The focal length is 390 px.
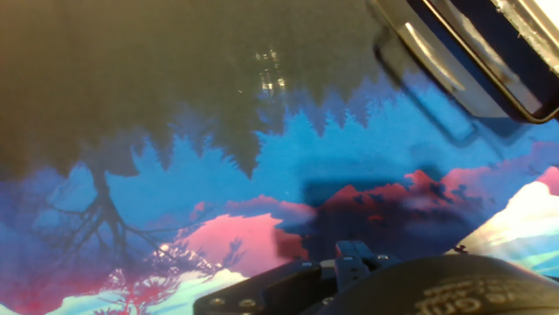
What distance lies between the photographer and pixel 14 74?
1.334 feet

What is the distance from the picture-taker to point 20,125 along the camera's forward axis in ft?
1.355

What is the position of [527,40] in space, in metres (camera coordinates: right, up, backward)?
(0.148, 0.072, -0.242)

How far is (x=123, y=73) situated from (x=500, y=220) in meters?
0.427

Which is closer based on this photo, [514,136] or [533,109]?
[533,109]

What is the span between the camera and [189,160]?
16.51 inches

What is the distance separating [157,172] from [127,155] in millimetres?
36

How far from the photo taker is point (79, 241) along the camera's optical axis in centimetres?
42.8

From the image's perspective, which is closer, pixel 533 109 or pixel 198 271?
pixel 533 109

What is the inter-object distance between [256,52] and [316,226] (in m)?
0.194

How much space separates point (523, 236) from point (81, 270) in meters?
0.479

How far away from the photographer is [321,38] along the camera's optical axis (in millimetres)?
410

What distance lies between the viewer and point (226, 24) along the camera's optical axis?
1.333 feet

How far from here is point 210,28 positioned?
0.407 meters

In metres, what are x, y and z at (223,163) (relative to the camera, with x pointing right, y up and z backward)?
(-0.066, -0.004, -0.420)

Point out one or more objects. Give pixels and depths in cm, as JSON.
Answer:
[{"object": "cabinet", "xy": [472, 52], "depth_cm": 25.6}]

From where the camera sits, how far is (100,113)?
0.413m

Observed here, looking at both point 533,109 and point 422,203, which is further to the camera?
point 422,203
